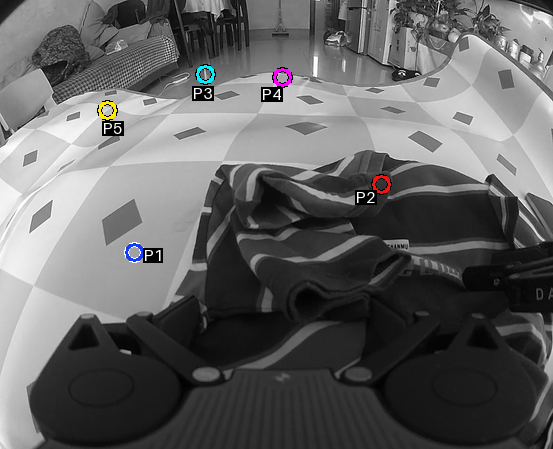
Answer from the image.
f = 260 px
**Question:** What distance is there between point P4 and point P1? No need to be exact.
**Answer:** 59 centimeters.

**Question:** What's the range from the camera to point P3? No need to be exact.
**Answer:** 160 centimeters.

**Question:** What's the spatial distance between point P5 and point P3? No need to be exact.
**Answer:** 134 centimeters.

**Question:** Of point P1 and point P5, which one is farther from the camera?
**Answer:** Point P5.

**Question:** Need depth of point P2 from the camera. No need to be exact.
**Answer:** 17 centimeters.

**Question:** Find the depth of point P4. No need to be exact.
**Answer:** 58 centimeters.

